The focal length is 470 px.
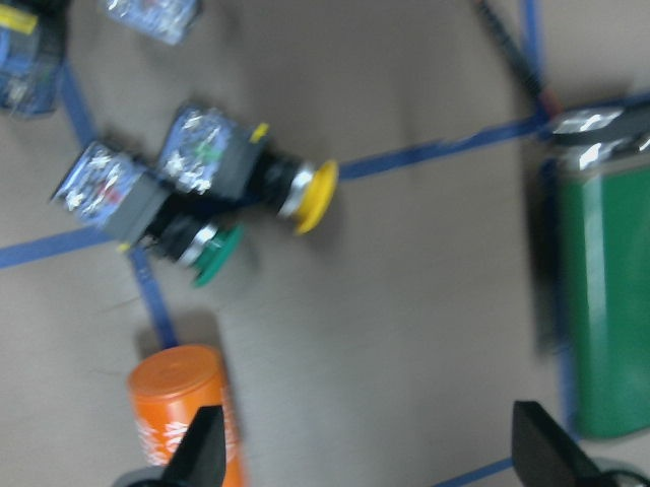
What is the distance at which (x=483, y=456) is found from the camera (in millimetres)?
340

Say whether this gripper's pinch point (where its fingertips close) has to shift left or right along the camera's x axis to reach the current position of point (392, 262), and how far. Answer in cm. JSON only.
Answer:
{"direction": "right", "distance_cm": 2.6}

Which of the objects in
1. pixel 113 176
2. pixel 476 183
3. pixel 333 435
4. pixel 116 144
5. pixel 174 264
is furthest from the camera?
pixel 333 435

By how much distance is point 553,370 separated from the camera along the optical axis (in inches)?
12.92

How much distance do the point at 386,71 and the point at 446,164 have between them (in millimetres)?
62

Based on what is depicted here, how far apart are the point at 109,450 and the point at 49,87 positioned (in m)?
0.20

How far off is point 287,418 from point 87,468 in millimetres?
119

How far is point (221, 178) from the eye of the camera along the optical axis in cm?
21.6

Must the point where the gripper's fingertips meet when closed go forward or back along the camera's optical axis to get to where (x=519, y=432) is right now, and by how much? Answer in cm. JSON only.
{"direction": "back", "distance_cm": 2.1}

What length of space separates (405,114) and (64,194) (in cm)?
17.2

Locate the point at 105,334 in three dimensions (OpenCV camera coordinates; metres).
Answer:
(-0.120, 0.048, 0.255)

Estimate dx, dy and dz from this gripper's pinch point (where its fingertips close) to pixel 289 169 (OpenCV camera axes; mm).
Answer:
(-30, -93, 63)

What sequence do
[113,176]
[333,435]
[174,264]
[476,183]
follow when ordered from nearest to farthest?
[113,176]
[174,264]
[476,183]
[333,435]

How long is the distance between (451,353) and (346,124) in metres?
0.16

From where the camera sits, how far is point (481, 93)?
26.1cm

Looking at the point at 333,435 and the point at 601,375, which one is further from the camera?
the point at 333,435

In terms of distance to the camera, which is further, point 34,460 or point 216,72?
point 34,460

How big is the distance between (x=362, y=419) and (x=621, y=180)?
0.671 feet

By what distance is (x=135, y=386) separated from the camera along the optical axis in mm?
233

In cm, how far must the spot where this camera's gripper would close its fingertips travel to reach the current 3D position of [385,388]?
15.0

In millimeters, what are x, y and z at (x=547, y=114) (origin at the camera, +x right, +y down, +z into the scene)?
(127, -76, 271)

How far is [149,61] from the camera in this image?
8.78 inches

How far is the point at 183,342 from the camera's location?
0.27m

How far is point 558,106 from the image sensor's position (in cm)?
27.3

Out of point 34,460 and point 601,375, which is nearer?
point 601,375

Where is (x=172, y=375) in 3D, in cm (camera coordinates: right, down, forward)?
(-7.8, 6.6, 23.8)

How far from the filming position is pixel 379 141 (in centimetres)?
25.7
